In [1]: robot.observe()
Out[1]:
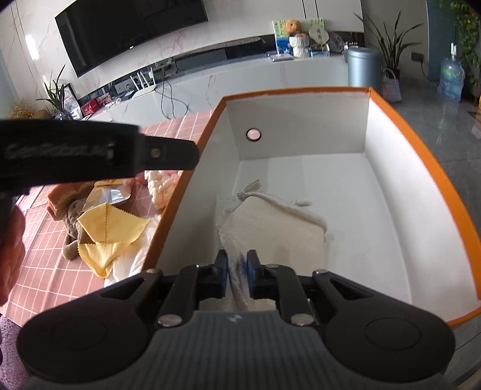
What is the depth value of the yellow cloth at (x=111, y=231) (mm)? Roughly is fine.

269 millimetres.

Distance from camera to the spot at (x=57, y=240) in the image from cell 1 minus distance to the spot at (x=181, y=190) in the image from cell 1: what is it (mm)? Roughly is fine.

171 millimetres.

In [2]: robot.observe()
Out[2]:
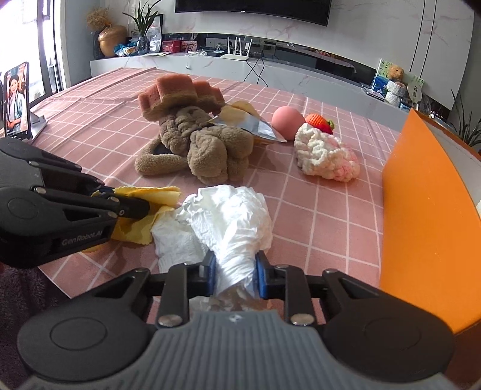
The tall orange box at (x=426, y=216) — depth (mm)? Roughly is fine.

127 millimetres.

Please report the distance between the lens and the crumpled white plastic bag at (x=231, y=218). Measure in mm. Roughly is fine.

142 millimetres.

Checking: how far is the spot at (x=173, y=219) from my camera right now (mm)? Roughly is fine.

184 millimetres.

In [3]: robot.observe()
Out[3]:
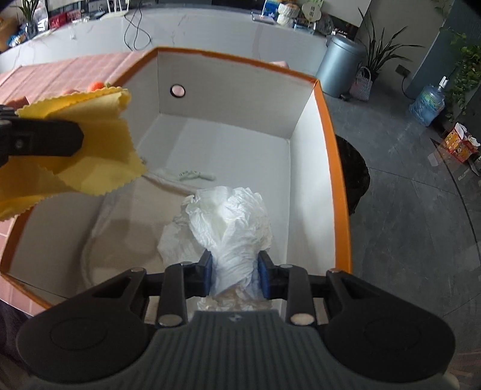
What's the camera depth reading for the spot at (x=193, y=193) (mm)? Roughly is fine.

250 millimetres.

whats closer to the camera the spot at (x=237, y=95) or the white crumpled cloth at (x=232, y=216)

The white crumpled cloth at (x=232, y=216).

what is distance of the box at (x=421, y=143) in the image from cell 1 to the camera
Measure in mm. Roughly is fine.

146 millimetres.

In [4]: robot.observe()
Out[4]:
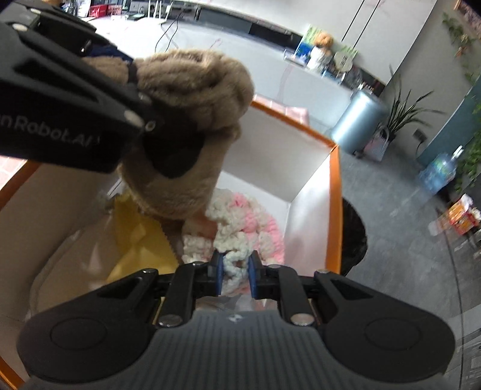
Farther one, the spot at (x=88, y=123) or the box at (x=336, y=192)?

The box at (x=336, y=192).

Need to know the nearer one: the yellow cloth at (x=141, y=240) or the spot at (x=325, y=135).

The yellow cloth at (x=141, y=240).

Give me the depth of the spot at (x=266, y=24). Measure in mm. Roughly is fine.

1200 millimetres.

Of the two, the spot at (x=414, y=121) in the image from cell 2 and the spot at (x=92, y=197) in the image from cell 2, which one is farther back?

The spot at (x=414, y=121) in the image from cell 2.

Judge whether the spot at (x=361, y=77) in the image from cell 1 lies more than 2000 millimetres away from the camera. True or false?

False.

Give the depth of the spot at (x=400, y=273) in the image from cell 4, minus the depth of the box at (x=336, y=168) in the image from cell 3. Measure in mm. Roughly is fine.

690 millimetres.

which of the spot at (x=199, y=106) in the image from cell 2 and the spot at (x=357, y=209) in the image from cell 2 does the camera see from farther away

The spot at (x=199, y=106) in the image from cell 2.

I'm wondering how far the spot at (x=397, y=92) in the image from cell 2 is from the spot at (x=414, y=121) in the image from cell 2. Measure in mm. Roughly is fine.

1443 millimetres.

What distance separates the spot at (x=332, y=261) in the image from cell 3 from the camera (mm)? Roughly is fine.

138 millimetres.

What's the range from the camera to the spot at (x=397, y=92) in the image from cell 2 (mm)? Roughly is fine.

1127 millimetres.

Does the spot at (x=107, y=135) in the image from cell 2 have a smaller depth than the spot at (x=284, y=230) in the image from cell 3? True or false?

False.

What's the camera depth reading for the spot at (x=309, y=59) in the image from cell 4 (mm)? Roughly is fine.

1269 millimetres.

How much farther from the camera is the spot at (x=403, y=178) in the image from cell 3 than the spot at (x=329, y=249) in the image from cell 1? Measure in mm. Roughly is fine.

762 millimetres.

